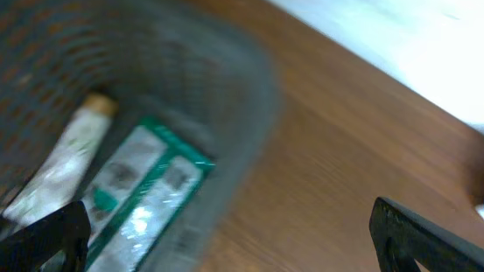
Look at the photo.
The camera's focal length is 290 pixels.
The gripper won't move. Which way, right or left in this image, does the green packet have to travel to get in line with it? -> Right
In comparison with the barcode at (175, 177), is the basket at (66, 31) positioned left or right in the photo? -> Left
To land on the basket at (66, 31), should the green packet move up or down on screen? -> Up
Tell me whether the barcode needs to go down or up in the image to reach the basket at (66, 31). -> Up
